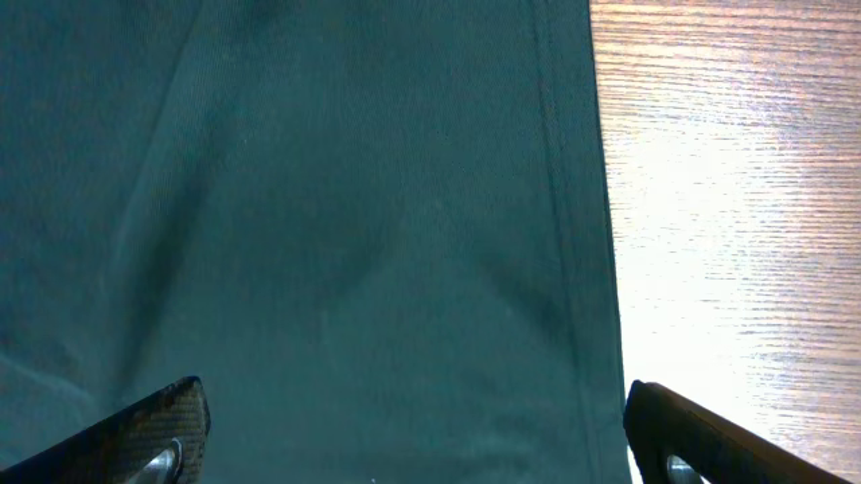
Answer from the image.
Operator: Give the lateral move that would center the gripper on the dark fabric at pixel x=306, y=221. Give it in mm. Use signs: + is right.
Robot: -53
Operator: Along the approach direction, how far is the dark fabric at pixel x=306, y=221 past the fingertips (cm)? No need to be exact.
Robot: 10
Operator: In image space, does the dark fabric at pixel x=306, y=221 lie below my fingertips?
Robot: no
